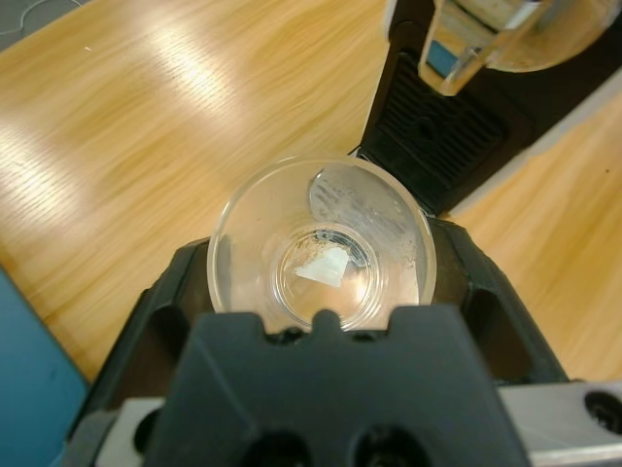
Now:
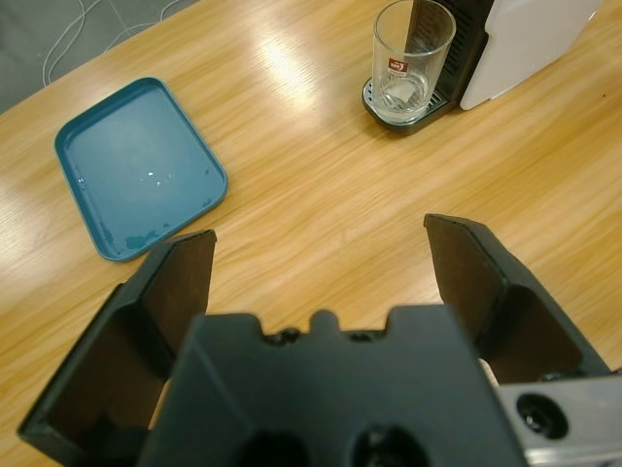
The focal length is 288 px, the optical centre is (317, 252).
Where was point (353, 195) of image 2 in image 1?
hidden
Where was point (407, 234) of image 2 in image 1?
hidden
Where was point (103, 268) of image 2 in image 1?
out of view
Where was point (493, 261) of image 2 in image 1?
on the gripper
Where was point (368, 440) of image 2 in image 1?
on the gripper
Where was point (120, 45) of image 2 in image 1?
out of view
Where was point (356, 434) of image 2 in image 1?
on the gripper
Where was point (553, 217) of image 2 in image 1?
[587, 366]
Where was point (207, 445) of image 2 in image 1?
on the gripper
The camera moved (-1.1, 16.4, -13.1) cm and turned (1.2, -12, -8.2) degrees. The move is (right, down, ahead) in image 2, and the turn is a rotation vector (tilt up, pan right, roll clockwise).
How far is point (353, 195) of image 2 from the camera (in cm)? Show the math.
Same point in image 1: hidden, so can't triangulate
Estimated depth: about 33.3 cm
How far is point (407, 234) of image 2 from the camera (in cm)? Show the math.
Same point in image 1: hidden, so can't triangulate
Estimated depth: about 31.3 cm
